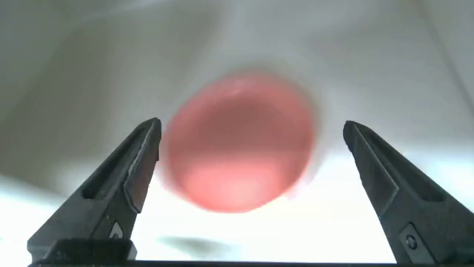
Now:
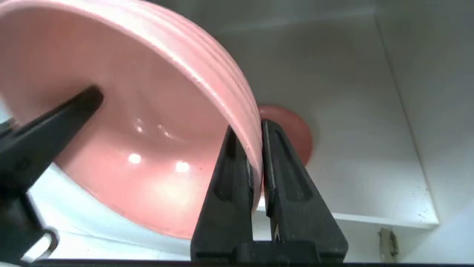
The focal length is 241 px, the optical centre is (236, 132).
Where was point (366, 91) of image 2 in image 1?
[387, 44]
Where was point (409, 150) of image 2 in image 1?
[463, 128]
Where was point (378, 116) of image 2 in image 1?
[408, 79]
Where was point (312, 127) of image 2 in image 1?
[314, 103]
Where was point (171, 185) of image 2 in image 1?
out of view
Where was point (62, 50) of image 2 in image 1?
out of view
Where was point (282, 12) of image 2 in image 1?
out of view
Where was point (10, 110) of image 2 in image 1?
out of view
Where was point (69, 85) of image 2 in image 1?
out of view
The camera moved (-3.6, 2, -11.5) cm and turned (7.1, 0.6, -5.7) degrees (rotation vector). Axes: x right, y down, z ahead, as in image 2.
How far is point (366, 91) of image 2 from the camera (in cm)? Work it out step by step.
In image 1: (387, 44)
Lens distortion: small
With the camera's turn undone = (387, 44) rotated by (-7.1, -0.6, 5.7) degrees = (385, 91)
Disparity in x = 385 - 366 = 19 px
Pixels from centre = 385 - 236 = 149 px
Depth = (focal length × move right - pixels from centre × move ahead) / disparity = (241 × (-3.6) - 149 × (-11.5)) / 19 = (-867.6 - (-1713.5)) / 19 = 845.9 / 19 = 44.5 cm
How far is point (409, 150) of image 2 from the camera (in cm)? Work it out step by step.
In image 1: (463, 128)
Lens distortion: small
With the camera's turn undone = (463, 128) rotated by (-7.1, -0.6, 5.7) degrees = (459, 180)
Disparity in x = 459 - 409 = 50 px
Pixels from centre = 459 - 236 = 223 px
Depth = (focal length × move right - pixels from centre × move ahead) / disparity = (241 × (-3.6) - 223 × (-11.5)) / 50 = (-867.6 - (-2564.5)) / 50 = 1696.9 / 50 = 33.9 cm
